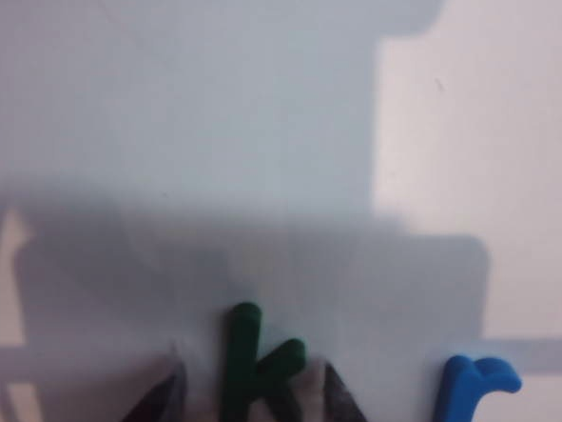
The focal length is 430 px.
Using depth, how far is the spot at pixel (x=434, y=254) from the spot at pixel (x=142, y=50) (cm)? Format: JSON
Answer:
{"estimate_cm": 7.6}
Compute the depth of the spot at pixel (x=365, y=415) in camera coordinates. Give it in cm. Format: JSON
Answer:
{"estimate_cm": 11.0}
What's the length of the vector from the spot at pixel (x=540, y=381) to the spot at pixel (x=383, y=75) (cm)? Format: JSON
Answer:
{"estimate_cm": 8.6}
So how far away from us is the spot at pixel (x=449, y=85) in this picture (cm)? Format: JSON
Answer:
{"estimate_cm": 8.9}
The spot at pixel (x=540, y=381) closer than the spot at pixel (x=142, y=50)? Format: JSON
Answer:
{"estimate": false}
how far between the spot at pixel (x=365, y=415) and the spot at pixel (x=411, y=416)
Give it in cm. Format: JSON
Answer:
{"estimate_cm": 1.2}
